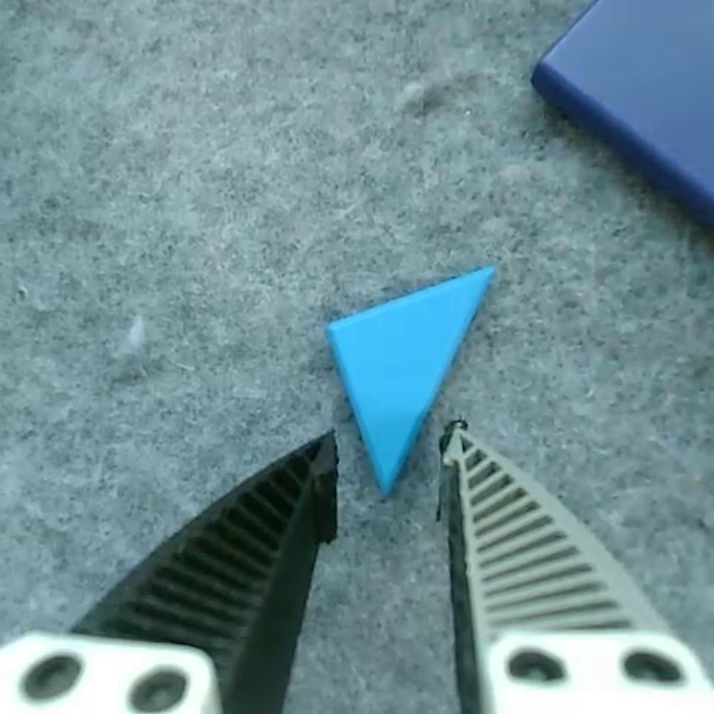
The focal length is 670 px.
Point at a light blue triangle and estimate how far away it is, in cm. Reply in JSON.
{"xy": [402, 357], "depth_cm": 12.7}
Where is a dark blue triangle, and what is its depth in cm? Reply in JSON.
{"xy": [661, 88], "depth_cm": 12.4}
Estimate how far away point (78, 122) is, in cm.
15.0
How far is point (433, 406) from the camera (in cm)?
13.4
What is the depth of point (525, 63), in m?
0.136
